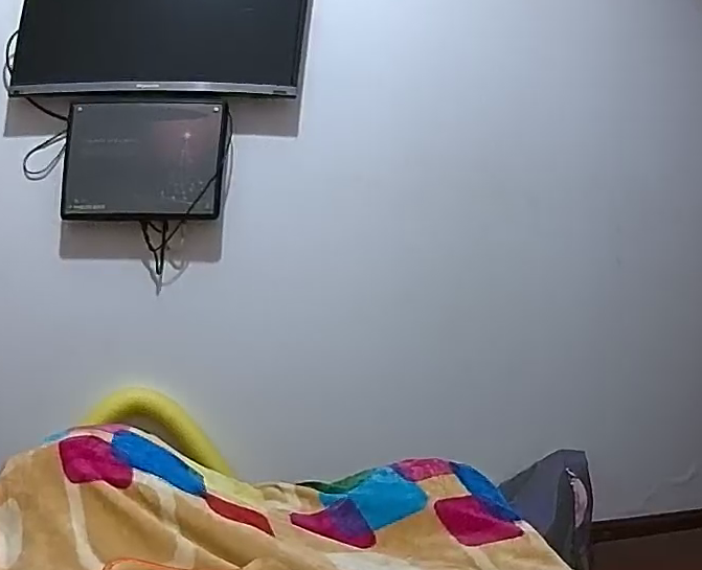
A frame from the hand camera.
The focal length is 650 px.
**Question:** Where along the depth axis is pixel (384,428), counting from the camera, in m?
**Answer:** It's roughly 1.73 m from the lens.

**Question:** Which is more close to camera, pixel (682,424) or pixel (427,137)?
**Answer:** Pixel (427,137) is in front.

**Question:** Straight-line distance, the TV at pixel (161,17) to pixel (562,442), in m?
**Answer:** About 1.66 m apart.

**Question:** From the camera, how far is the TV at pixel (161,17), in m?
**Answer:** Maybe 1.46 m.

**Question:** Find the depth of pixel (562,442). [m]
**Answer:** Roughly 1.86 m from the viewpoint.

